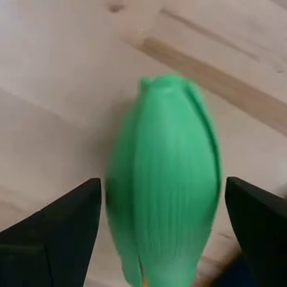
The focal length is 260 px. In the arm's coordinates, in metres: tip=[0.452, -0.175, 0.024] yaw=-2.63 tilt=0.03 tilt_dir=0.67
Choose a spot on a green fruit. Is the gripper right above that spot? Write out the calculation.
Green fruit: at (163, 175)
Where the gripper would land: (166, 188)
Offset right in the image ≈ -0.003 m
Offset up in the image ≈ 0.013 m
Image right, in the arm's axes = (cos(yaw), sin(yaw)) = (cos(-2.63), sin(-2.63)) = (-0.872, -0.490)
Image up, in the arm's axes = (-sin(yaw), cos(yaw)) = (0.490, -0.872)
Move = offset right * image right + offset up * image up = -0.003 * (-0.872, -0.490) + 0.013 * (0.490, -0.872) = (0.009, -0.010) m
Goal = tip + move = (0.452, -0.175) + (0.009, -0.010) = (0.461, -0.185) m
Distance to move = sqrt(0.009^2 + (-0.010)^2) = 0.013 m
Lined up (within 0.02 m)? 0.013 < 0.02, so yes
